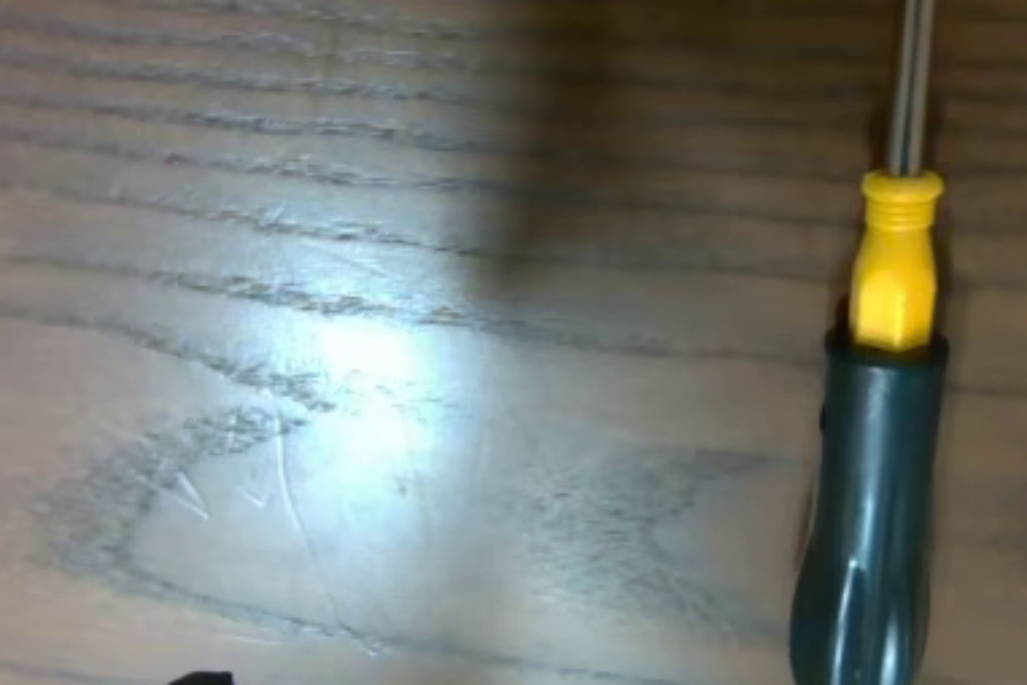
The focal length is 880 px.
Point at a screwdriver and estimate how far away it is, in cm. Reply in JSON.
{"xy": [858, 610], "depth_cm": 14.1}
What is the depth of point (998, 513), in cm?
15.2
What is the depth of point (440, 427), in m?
0.145
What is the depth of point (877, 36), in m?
0.115
